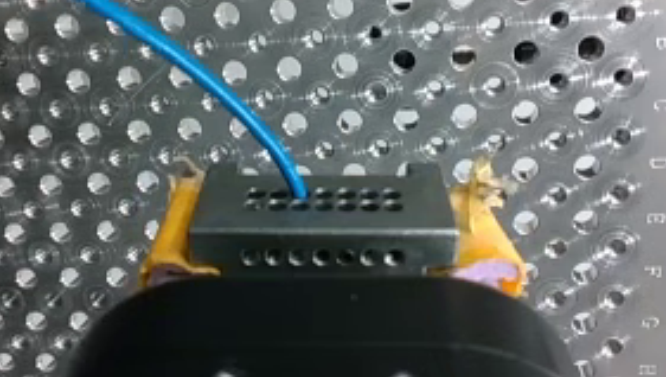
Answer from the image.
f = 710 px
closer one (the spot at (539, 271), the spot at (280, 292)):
the spot at (280, 292)
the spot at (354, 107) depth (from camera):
25.3 centimetres
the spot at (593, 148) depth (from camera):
24.6 centimetres
